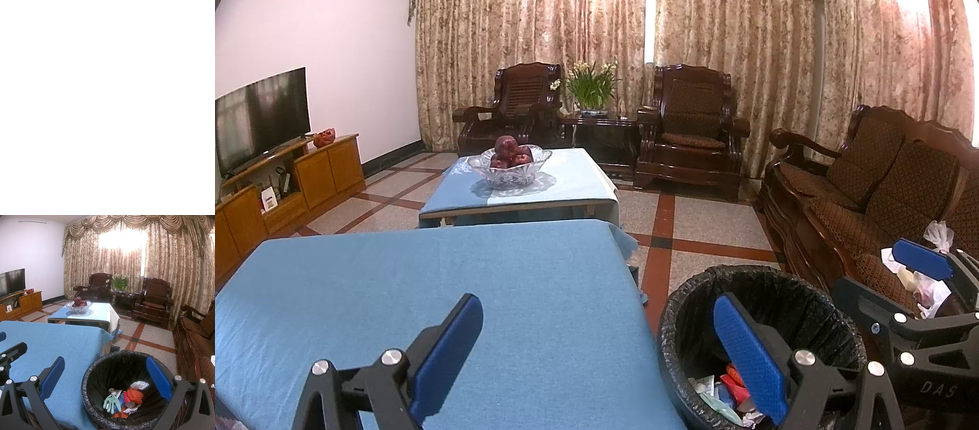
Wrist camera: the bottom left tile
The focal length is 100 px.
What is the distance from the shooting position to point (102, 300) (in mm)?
2582

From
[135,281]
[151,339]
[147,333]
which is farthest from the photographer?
[135,281]

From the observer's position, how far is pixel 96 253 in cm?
275.4

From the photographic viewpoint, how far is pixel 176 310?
2269 mm

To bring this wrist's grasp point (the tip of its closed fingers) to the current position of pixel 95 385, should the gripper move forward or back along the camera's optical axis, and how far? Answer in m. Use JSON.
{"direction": "forward", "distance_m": 0.197}

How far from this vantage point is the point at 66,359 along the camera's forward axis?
41.2 centimetres

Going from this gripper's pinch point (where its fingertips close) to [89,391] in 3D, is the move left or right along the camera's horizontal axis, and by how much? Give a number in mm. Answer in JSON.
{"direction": "left", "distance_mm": 56}

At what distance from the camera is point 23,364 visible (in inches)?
12.85

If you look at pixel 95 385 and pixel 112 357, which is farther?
pixel 112 357

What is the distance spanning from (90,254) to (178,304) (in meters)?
3.097

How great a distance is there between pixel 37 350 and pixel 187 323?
177.9cm

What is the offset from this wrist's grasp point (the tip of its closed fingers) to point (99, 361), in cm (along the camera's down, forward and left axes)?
(10.7, 24.9, 2.9)

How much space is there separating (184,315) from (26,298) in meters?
3.843

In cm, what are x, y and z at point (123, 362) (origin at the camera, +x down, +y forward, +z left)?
(17.6, 42.3, -7.1)

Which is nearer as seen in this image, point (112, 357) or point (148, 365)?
point (148, 365)

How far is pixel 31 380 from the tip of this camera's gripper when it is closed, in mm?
95

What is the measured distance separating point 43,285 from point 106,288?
230.9cm

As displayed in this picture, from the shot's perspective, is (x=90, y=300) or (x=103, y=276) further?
(x=103, y=276)

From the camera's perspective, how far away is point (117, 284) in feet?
7.357

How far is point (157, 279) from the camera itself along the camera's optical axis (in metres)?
2.209

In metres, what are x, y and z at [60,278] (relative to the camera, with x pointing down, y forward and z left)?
(-1.834, 3.584, 1.906)

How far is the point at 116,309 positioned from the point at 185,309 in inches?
62.20

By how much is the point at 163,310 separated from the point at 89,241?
323.1cm

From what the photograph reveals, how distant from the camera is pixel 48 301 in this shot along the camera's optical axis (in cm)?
335.2

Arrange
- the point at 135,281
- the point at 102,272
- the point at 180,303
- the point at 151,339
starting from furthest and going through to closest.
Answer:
1. the point at 102,272
2. the point at 135,281
3. the point at 180,303
4. the point at 151,339

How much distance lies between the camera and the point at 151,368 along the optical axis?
0.326ft

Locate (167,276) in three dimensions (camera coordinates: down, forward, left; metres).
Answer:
(-1.215, 2.125, -1.577)
